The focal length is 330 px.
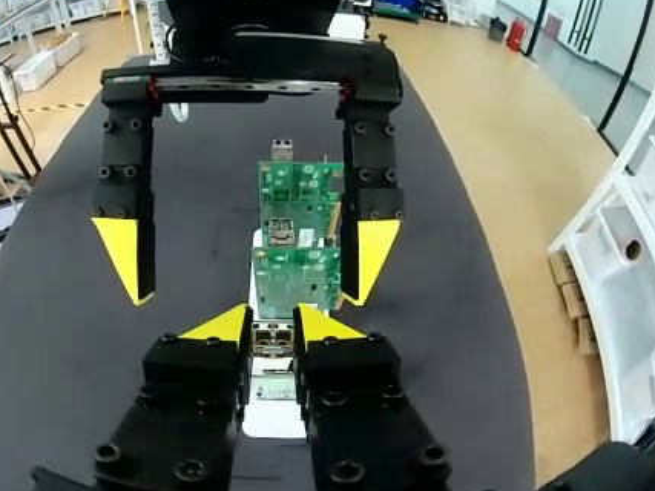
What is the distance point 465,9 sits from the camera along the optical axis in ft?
10.762

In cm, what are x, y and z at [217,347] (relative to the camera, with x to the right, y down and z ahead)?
(-3.0, 3.0, 8.6)

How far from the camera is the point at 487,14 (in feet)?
11.260

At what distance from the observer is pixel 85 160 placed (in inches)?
15.64

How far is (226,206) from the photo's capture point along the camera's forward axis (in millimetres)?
386

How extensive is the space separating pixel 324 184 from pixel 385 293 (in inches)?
5.99

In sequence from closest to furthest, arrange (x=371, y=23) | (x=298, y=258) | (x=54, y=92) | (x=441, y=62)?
(x=298, y=258) < (x=54, y=92) < (x=441, y=62) < (x=371, y=23)

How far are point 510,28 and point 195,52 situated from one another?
4.856 meters

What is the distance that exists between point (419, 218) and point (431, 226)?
0.019 m

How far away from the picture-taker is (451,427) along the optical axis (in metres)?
0.269

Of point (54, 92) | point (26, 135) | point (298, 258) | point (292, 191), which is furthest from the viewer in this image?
point (54, 92)

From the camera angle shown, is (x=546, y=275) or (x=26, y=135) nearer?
(x=546, y=275)

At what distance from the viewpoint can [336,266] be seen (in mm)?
215

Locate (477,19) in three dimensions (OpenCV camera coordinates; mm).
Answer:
(2321, -3078, 3464)

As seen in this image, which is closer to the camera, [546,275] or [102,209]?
[102,209]

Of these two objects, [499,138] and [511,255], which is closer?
[511,255]

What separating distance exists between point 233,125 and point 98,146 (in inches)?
9.29

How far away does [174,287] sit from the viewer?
0.317 m

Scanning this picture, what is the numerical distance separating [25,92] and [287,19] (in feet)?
10.952

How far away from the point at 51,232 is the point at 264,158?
326 mm

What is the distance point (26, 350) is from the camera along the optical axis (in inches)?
9.17

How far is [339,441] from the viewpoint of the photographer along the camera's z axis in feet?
0.204

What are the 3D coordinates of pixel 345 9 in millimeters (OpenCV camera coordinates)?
(209, -1859, 2103)
